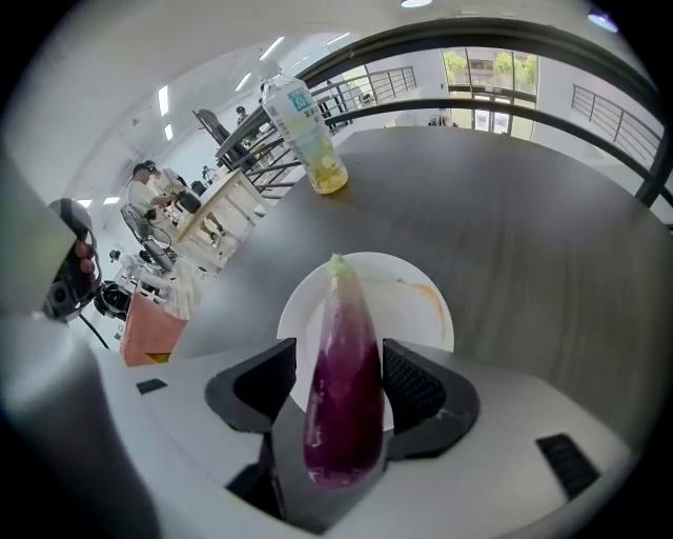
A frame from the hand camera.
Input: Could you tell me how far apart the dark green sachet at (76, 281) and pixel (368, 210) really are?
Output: No dark green sachet in view, so I can't say.
Input: How far off is the white plate at (421, 304) from whoever took this picture?
Output: Maybe 115 mm.
Input: Find the depth of pixel (414, 246).
Output: Somewhere near 152 mm.
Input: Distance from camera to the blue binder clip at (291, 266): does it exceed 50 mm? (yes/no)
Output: I can't see the blue binder clip here.
